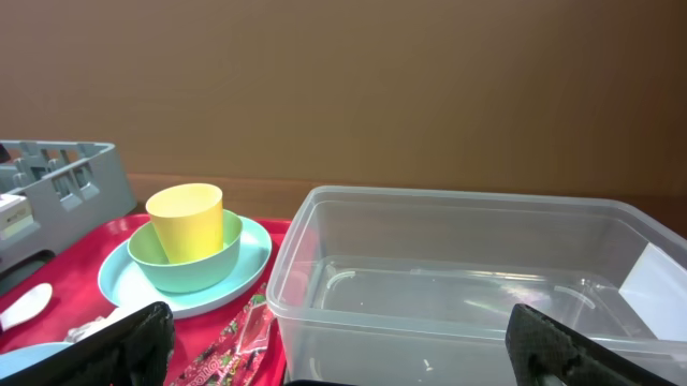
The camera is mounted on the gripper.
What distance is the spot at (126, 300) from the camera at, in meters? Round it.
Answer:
0.35 m
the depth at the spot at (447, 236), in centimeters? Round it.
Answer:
37 cm
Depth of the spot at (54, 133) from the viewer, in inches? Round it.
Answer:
26 in
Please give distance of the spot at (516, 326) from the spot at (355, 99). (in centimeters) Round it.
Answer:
50 cm
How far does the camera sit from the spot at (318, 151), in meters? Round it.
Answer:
0.61 m
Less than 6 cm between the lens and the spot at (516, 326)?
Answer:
no
